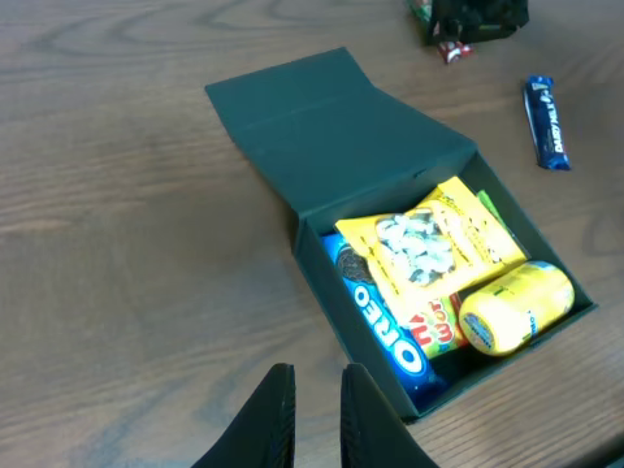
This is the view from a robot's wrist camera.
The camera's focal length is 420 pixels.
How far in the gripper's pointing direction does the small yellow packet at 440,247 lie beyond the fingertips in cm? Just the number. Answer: 28.6
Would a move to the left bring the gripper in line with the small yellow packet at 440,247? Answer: No
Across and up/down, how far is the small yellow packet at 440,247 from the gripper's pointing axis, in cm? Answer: 11.9 right, 11.6 down
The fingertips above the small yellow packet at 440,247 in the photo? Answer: No
